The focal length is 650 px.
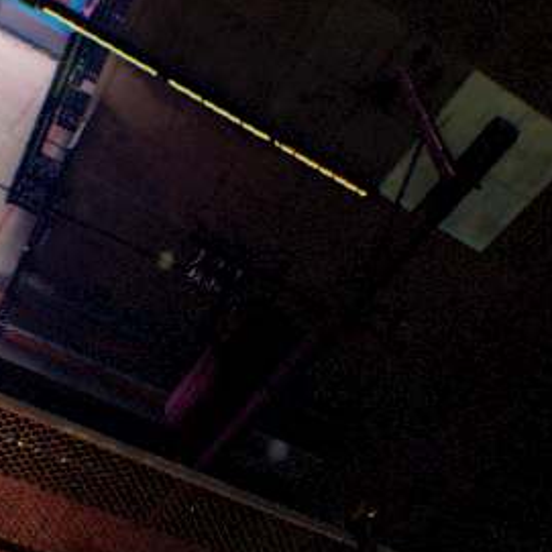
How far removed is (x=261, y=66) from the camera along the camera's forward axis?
1323cm

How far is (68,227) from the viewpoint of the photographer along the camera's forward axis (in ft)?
49.7

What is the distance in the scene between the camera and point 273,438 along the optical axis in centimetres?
1630

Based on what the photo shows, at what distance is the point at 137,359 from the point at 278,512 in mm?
12913

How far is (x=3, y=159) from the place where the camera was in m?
18.4

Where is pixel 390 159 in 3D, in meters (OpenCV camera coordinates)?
(2.30, -2.37, 14.41)

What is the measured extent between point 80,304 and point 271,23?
781 centimetres

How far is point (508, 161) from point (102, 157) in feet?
28.2

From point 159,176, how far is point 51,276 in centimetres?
400

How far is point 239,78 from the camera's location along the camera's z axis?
525 inches

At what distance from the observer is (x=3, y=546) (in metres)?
3.39

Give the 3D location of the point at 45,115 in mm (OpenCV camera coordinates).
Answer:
(-5083, -3441, 14155)

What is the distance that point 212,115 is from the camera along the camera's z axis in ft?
45.1

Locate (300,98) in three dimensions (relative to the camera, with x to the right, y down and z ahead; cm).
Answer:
(38, -347, 1361)

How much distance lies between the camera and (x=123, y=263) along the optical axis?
51.6ft

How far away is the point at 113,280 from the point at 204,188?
11.4ft

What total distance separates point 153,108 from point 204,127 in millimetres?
1106

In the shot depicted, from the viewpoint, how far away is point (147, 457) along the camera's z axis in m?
2.97
